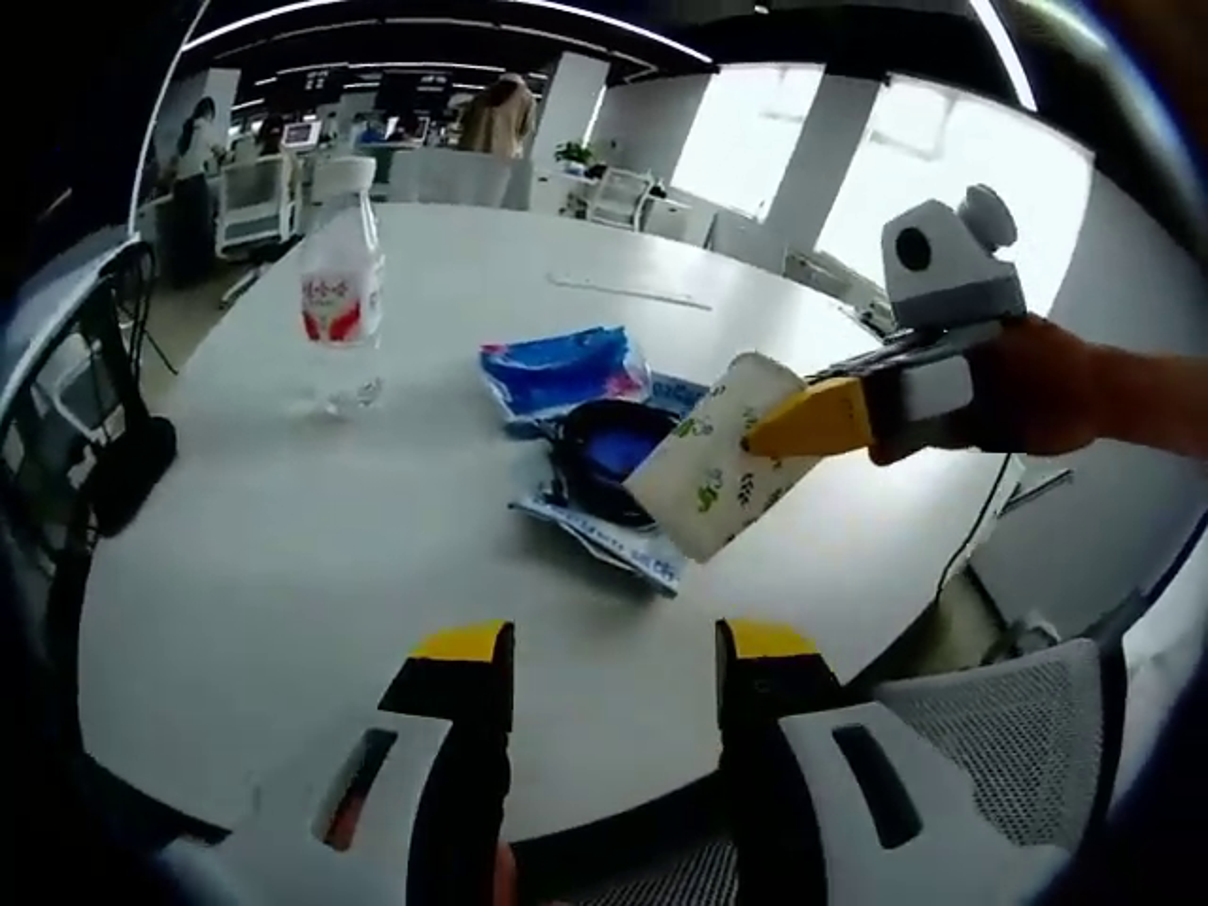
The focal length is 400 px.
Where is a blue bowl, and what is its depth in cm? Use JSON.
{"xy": [608, 442], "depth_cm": 27.5}
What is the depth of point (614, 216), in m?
2.998
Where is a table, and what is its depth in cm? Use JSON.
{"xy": [284, 548], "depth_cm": 15.2}
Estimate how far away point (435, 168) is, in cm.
82.0
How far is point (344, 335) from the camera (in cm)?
19.2
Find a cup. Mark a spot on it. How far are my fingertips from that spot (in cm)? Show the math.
Where the fingertips would meet: pixel (608, 605), depth ~ 12.4 cm
Cup: pixel (714, 482), depth ~ 15.0 cm
Forward = object depth - fingertip depth = 15.0 - 12.4 = 2.6 cm
Right of the fingertips ~ 4.0 cm
Down from the fingertips ~ -3.9 cm
Distance = sqrt(forward**2 + right**2 + down**2) = sqrt(2.6**2 + 4.0**2 + (-3.9)**2) = 6.2 cm
